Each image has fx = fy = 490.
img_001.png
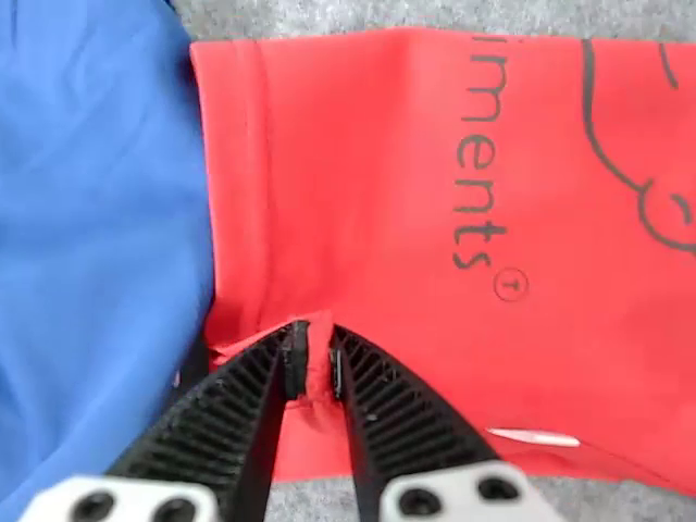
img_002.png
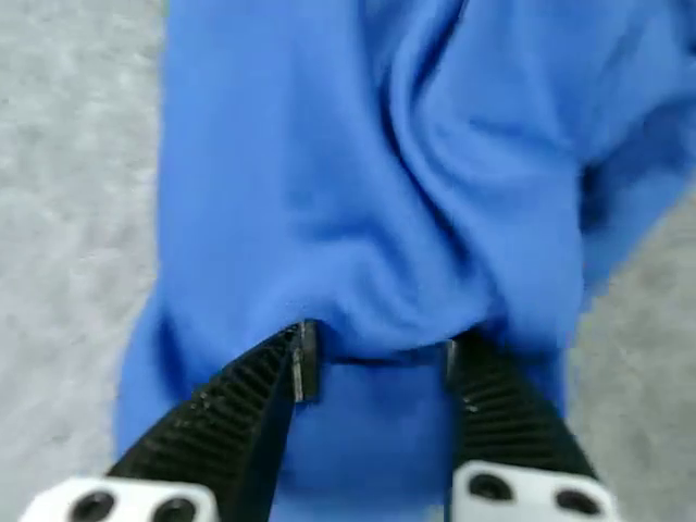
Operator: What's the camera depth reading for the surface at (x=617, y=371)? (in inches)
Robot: Looks like 6.0 in.
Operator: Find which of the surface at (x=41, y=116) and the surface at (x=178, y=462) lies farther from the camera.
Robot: The surface at (x=41, y=116).
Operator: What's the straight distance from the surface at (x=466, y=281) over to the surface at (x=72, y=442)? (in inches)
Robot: Estimated: 5.8 in.
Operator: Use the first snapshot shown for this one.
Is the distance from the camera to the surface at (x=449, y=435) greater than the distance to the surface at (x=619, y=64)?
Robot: No
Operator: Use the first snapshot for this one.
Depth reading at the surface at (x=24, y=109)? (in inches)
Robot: It's 6.2 in away.
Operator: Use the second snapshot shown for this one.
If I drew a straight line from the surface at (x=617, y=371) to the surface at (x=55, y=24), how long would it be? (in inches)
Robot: 8.3 in
